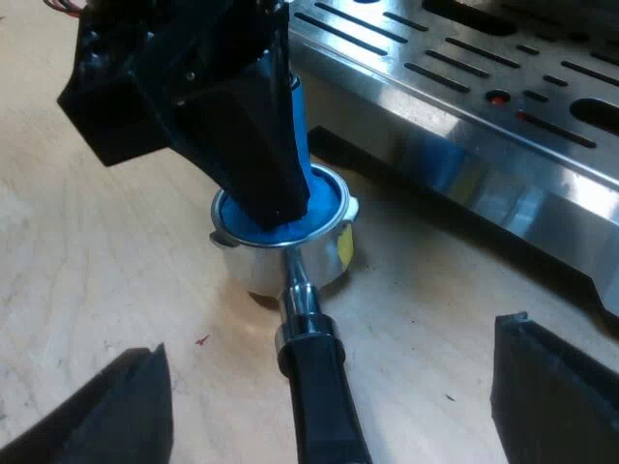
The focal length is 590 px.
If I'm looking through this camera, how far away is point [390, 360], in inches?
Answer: I'd estimate 9.5 inches.
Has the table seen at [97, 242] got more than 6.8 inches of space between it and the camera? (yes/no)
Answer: Yes.
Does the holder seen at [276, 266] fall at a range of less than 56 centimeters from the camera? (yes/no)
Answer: Yes.
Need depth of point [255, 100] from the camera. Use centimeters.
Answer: About 18.1 centimeters from the camera.
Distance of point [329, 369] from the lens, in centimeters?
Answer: Close to 20.6 centimeters.
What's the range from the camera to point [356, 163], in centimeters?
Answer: It's roughly 32.6 centimeters from the lens.
